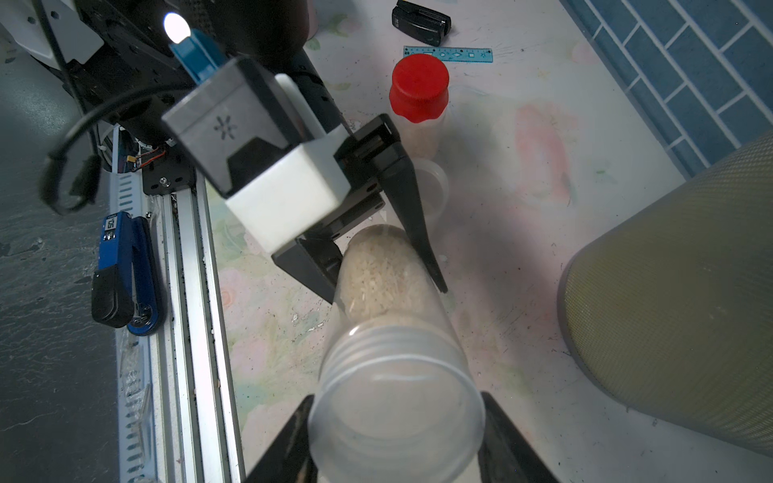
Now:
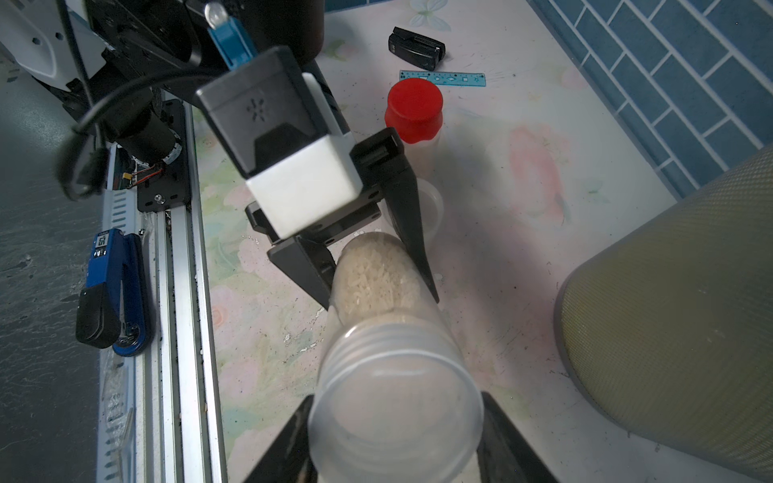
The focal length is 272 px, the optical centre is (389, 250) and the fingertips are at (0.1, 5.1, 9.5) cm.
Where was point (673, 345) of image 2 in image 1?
[675, 322]
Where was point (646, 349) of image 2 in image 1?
[648, 327]
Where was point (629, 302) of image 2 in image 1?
[633, 282]
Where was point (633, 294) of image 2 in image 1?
[637, 273]
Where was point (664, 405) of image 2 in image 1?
[663, 381]
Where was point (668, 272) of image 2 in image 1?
[672, 251]
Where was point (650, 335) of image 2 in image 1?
[653, 313]
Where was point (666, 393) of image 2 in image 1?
[665, 368]
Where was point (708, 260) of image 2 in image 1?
[714, 238]
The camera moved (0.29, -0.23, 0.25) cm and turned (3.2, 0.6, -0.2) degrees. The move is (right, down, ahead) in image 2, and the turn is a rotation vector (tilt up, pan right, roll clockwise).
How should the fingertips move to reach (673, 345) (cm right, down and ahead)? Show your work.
In image 1: (675, 322)
Lens distortion: small
Corrected for the turn = (675, 322) rotated by (-3.2, -0.6, 0.2) degrees = (673, 339)
Parallax in y = 339 - 345 = -6 px, too small to triangulate
Depth by eye ≈ 20.4 cm
Right of the camera ≈ 21.4 cm
Down from the camera ≈ 6.6 cm
Offset = (right, down, depth) - fingertips = (21.4, 6.6, 20.4) - (0.1, 5.1, 9.5) = (21.3, 1.5, 10.9) cm
Would closing now pinch that exact spot? no
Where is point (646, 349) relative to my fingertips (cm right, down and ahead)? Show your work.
In image 1: (648, 327)
Lens distortion: small
Corrected for the turn = (648, 327) rotated by (-3.2, -0.6, 0.2) degrees = (647, 344)
Parallax in y = 344 - 349 = -5 px, too small to triangulate
Depth by eye ≈ 22.6 cm
Right of the camera ≈ 21.4 cm
Down from the camera ≈ 7.7 cm
Offset = (right, down, depth) - fingertips = (21.4, 7.7, 22.6) - (0.1, 5.1, 9.5) = (21.3, 2.6, 13.1) cm
Would closing now pinch that exact spot? no
